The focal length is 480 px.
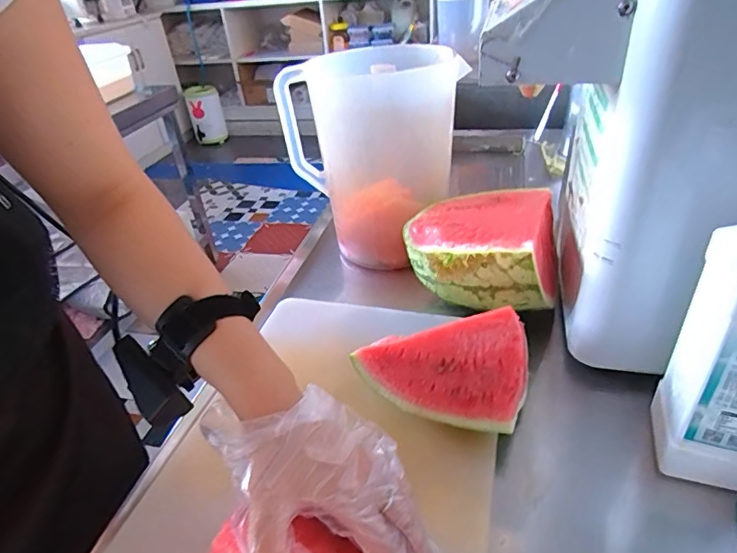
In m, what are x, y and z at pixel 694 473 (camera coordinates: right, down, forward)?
(0.260, 0.157, 0.384)

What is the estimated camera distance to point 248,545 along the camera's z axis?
257 millimetres

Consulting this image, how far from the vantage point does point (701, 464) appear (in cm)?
37.7

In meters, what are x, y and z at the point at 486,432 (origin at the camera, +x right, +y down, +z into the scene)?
(0.103, 0.136, 0.421)

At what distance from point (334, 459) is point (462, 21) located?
1.896 metres

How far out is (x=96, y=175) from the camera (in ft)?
1.083

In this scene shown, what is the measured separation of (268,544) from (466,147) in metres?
1.088

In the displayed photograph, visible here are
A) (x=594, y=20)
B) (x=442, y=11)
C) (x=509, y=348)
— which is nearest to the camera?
(x=594, y=20)

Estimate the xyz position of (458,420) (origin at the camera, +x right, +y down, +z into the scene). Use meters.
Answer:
(0.081, 0.128, 0.430)

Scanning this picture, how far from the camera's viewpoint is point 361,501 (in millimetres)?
288

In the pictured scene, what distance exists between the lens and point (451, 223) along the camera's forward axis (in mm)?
579

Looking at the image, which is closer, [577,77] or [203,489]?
[577,77]

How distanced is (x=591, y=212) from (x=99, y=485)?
0.581m

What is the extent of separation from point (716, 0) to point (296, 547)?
0.429m

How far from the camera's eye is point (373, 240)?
68.0cm

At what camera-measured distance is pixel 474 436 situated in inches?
16.72

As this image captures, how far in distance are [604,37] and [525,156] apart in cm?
79.2

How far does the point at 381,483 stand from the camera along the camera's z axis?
1.015ft

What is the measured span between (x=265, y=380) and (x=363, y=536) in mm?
116

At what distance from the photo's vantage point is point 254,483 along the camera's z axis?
276 millimetres

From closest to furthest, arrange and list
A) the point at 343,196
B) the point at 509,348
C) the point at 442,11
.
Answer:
the point at 509,348 < the point at 343,196 < the point at 442,11

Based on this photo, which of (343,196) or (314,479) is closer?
(314,479)

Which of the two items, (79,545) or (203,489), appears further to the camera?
(79,545)
